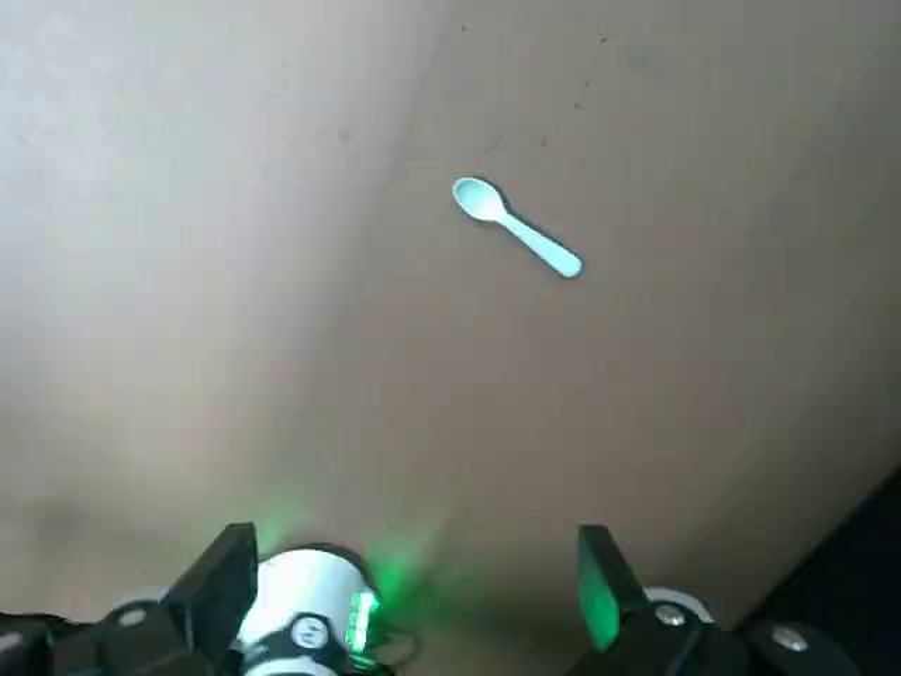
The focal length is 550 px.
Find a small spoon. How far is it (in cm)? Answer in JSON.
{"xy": [514, 224], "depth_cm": 53.3}
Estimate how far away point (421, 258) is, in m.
0.544
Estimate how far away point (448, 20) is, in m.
0.450
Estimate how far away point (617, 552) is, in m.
0.118
